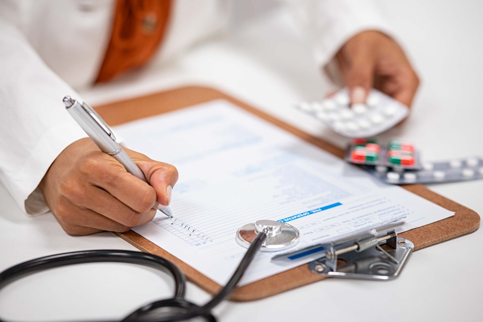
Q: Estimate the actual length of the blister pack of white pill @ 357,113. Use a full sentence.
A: In the real world, the longest dimension of the blister pack of white pill @ 357,113 is about 10.7 centimeters.
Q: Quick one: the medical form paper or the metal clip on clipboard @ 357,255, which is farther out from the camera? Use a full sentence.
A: In this photo, of the metal clip on clipboard @ 357,255 and the medical form paper, the more distant one is the medical form paper.
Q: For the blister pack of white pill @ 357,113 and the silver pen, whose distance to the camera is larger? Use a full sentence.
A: Of the blister pack of white pill @ 357,113 and the silver pen, the more distant from the viewpoint is the blister pack of white pill.
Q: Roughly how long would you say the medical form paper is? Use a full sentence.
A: The real-world length of the medical form paper comes to approximately 29.9 centimeters.
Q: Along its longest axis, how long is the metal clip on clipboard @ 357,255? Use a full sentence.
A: Judging from the image, the metal clip on clipboard @ 357,255 is about 10.1 centimeters long.
